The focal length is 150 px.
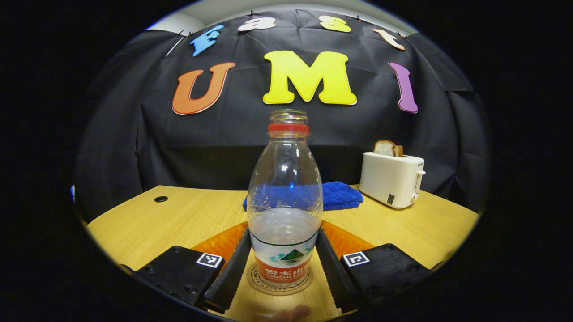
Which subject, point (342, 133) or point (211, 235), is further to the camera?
point (342, 133)

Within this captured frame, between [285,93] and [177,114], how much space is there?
0.442 m

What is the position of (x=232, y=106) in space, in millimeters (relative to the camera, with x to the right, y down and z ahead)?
(-186, -223, 438)

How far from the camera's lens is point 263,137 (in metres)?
0.444

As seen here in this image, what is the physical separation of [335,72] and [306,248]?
583mm

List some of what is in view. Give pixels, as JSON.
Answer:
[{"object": "round coaster", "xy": [255, 277]}, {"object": "counter", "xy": [147, 223]}, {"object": "uncapped water bottle", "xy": [284, 197]}]

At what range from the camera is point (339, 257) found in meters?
0.068

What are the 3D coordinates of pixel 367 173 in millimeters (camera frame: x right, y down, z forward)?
(262, 38, 404)

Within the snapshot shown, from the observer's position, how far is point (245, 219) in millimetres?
284

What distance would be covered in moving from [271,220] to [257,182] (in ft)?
0.096

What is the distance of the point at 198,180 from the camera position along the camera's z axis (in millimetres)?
477

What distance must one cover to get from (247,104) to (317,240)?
1.563 feet

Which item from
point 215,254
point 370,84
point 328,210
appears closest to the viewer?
point 215,254

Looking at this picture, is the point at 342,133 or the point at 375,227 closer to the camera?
the point at 375,227

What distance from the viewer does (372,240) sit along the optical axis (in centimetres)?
18.7

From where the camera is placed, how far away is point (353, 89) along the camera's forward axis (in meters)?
0.419

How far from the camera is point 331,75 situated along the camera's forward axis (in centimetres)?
41.2

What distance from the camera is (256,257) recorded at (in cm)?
9.7
